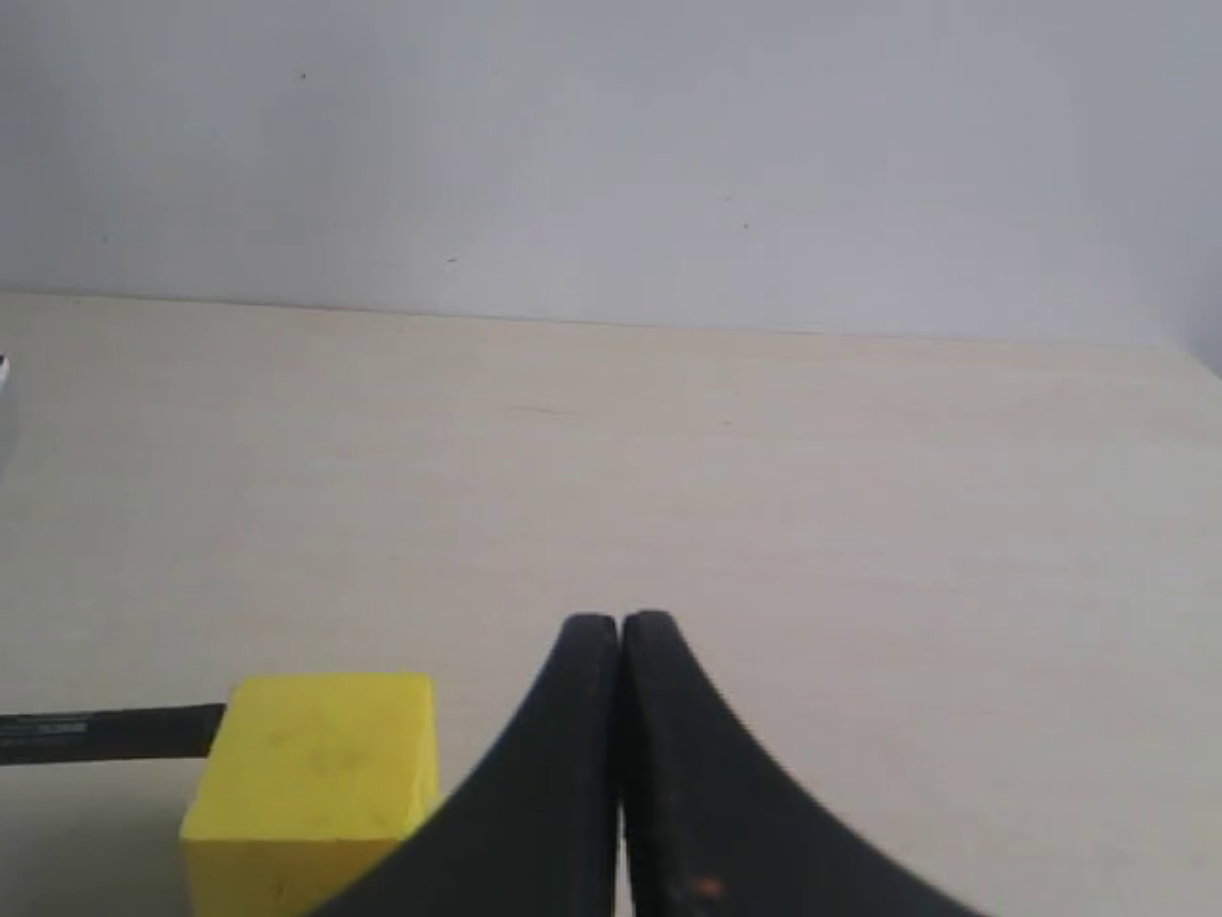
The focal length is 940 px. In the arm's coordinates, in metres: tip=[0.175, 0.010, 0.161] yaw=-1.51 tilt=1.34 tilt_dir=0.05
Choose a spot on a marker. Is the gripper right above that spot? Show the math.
Marker: pixel (105, 730)
Going straight down, the gripper lands: below the picture
Offset right in the picture ≈ -0.127 m
Offset up in the picture ≈ 0.084 m
Picture right, in the arm's axes = (cos(yaw), sin(yaw)) = (cos(-1.51), sin(-1.51)) = (0.061, -0.998)
Picture up, in the arm's axes = (-sin(yaw), cos(yaw)) = (0.998, 0.061)
Move = offset right × picture right + offset up × picture up = -0.127 × (0.061, -0.998) + 0.084 × (0.998, 0.061) = (0.076, 0.132) m
Target = tip + move = (0.175, 0.010) + (0.076, 0.132) = (0.251, 0.142) m
Length of the move = √(0.076² + 0.132²) = 0.152 m
Lined up (within 0.02 m)? 0.152 ≥ 0.02, so no
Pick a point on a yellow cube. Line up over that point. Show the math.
Yellow cube: pixel (316, 774)
Going straight down, the gripper lands: below the picture
Offset right in the picture ≈ -0.066 m
Offset up in the picture ≈ 0.065 m
Picture right, in the arm's axes = (cos(yaw), sin(yaw)) = (cos(-1.51), sin(-1.51)) = (0.061, -0.998)
Picture up, in the arm's axes = (-sin(yaw), cos(yaw)) = (0.998, 0.061)
Move = offset right × picture right + offset up × picture up = -0.066 × (0.061, -0.998) + 0.065 × (0.998, 0.061) = (0.061, 0.070) m
Target = tip + move = (0.175, 0.010) + (0.061, 0.070) = (0.236, 0.080) m
Length of the move = √(0.061² + 0.070²) = 0.093 m
Already lined up (within 0.02 m)? 0.093 ≥ 0.02, so no
